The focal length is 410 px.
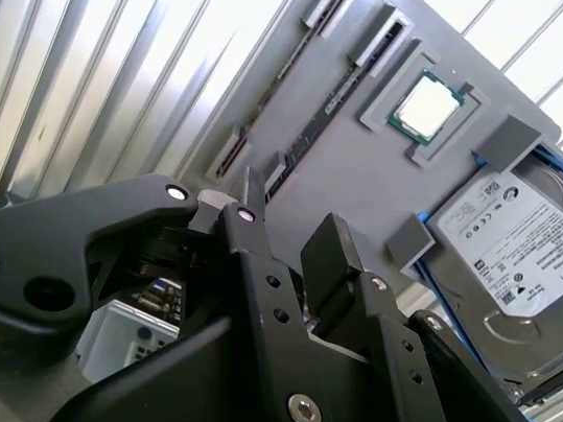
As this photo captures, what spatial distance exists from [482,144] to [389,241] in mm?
96

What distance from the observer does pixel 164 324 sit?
295mm

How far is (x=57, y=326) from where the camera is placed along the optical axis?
5.8cm

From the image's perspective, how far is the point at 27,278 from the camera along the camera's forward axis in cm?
6.1

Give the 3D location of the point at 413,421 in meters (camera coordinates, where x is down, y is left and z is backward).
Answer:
(0.037, -0.023, -0.071)

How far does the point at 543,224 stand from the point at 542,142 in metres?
0.054

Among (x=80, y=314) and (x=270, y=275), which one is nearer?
(x=80, y=314)

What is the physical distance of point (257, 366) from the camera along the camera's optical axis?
0.067 m

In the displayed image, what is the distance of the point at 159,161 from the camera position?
0.293 m

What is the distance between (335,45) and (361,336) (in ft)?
0.667

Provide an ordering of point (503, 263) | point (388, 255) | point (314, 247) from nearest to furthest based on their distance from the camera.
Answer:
point (314, 247) < point (503, 263) < point (388, 255)

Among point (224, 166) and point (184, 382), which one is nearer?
point (184, 382)

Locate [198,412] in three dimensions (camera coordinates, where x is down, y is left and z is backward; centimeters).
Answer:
(3.0, 1.2, -6.1)

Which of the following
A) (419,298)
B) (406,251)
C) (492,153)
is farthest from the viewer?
(419,298)

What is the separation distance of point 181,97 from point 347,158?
0.119 meters

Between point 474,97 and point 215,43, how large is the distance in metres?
0.166

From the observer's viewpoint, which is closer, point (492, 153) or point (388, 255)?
point (492, 153)

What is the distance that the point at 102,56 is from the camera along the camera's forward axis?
0.257 meters

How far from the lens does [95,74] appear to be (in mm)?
262

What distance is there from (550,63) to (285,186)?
19.1 cm

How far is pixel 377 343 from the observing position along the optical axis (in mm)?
91

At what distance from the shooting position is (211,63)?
0.262m

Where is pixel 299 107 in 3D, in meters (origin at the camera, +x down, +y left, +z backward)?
(-0.067, -0.011, -0.271)
